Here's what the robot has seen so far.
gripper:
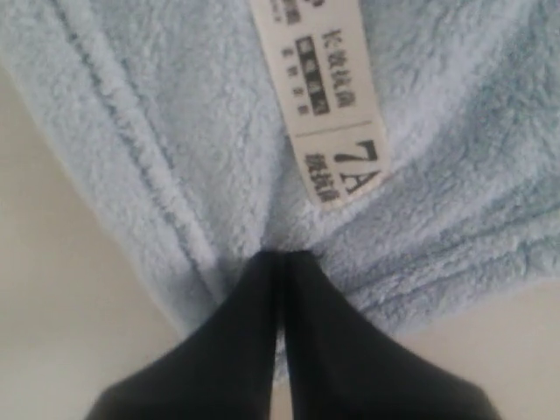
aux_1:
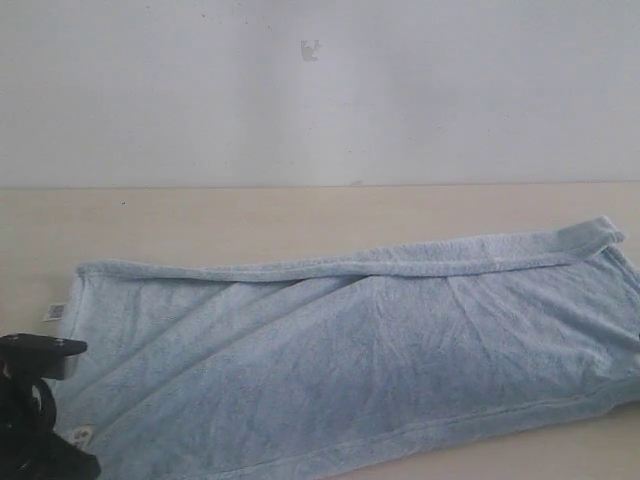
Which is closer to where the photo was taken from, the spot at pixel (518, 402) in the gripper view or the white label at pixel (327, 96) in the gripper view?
The white label at pixel (327, 96) in the gripper view, I think.
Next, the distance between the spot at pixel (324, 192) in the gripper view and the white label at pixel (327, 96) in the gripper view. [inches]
0.9 inches
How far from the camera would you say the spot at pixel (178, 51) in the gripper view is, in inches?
Looks like 3.6 inches.
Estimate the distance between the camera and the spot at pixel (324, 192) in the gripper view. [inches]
I'd say 4.2 inches.
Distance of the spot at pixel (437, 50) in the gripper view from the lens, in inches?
I'd say 3.5 inches.
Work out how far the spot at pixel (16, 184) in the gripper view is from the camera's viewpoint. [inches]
4.1 inches.
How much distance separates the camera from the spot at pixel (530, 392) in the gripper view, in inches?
5.5 inches or so.
